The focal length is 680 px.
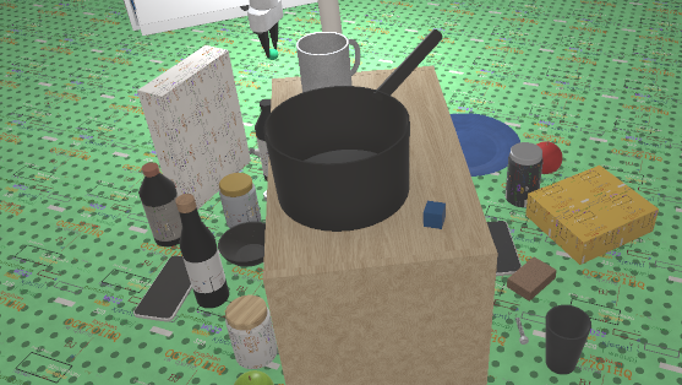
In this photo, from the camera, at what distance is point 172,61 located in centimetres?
206.8

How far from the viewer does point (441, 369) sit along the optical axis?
40.32 inches

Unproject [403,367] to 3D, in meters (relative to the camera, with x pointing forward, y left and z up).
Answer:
(1.014, -0.093, -0.260)

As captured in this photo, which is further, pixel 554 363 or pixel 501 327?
pixel 501 327

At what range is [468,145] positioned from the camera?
5.292 ft

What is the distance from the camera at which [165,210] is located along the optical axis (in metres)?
1.370

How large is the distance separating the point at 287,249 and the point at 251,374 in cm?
26.6

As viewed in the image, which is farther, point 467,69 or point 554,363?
point 467,69

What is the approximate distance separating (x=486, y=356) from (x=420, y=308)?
6.23 inches

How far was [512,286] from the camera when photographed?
4.051 feet

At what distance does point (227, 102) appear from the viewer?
1.503 metres

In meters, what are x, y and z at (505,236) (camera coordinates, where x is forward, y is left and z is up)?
(1.348, -0.329, -0.087)

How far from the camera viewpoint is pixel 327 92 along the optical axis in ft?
3.376

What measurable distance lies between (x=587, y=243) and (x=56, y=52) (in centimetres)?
168.1

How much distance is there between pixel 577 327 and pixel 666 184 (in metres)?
0.548

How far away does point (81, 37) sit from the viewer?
224.0 cm
